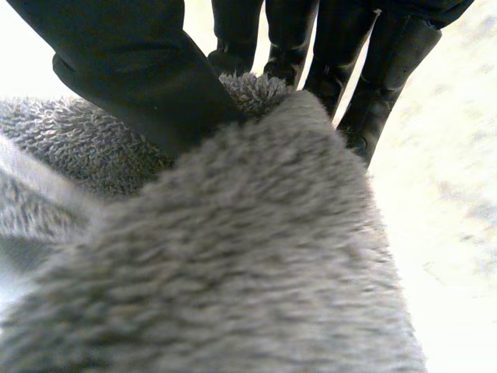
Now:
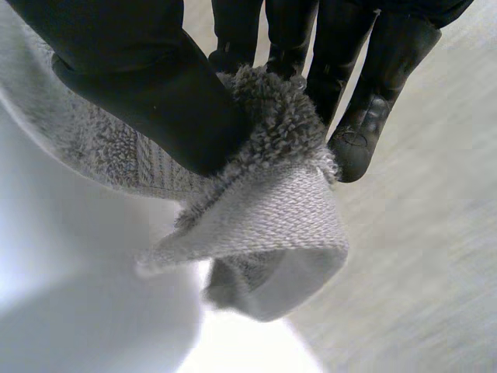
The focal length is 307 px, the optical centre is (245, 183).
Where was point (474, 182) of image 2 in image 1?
out of view
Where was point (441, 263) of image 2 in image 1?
out of view
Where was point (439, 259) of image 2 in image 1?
out of view
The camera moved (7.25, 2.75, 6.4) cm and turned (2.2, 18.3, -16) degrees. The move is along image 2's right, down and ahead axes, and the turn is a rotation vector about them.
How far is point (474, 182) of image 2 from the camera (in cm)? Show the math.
In image 1: out of view, so can't triangulate
Depth ≈ 49.2 cm
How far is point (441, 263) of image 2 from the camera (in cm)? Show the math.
In image 1: out of view, so can't triangulate
Depth ≈ 51.5 cm
